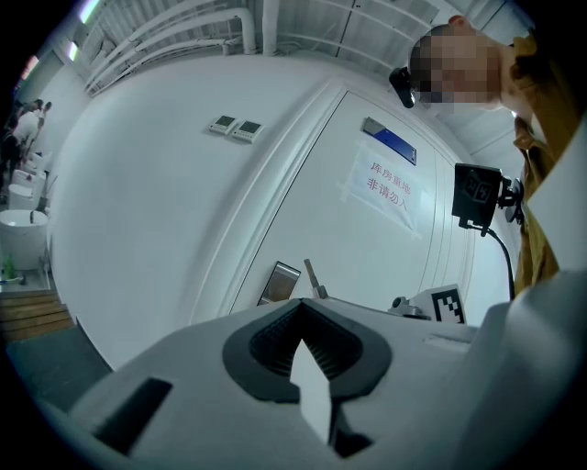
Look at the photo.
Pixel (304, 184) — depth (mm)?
About 408 mm.
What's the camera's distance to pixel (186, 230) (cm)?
About 35.2 cm.
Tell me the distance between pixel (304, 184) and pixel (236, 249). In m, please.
About 0.273 m.
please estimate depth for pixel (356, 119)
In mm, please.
About 472 mm.
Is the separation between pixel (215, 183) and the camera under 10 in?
No.
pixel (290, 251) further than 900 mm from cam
No.
